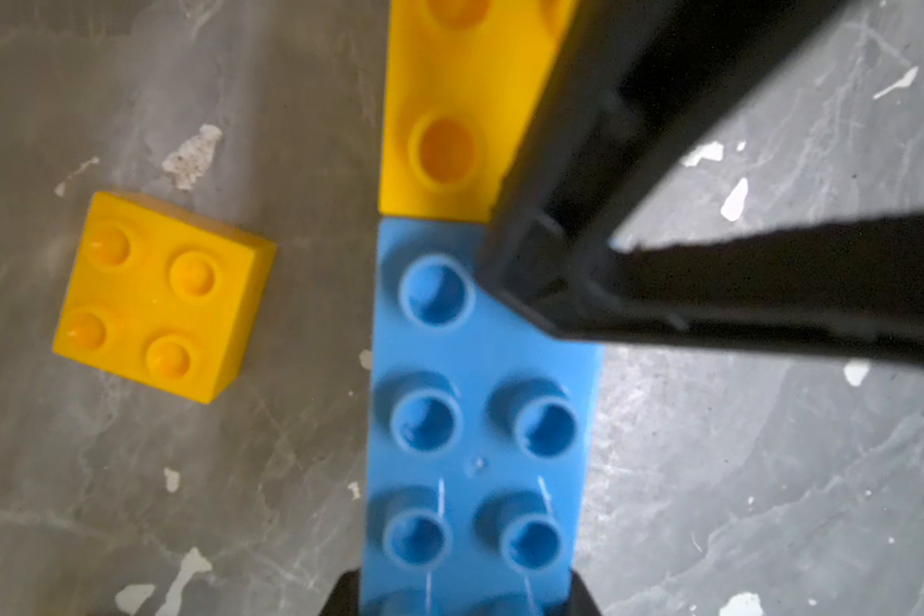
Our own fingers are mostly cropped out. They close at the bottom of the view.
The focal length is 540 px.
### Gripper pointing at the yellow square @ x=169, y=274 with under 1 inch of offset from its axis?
nope

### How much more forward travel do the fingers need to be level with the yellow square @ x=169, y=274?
about 0.030 metres

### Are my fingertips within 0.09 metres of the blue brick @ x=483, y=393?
yep

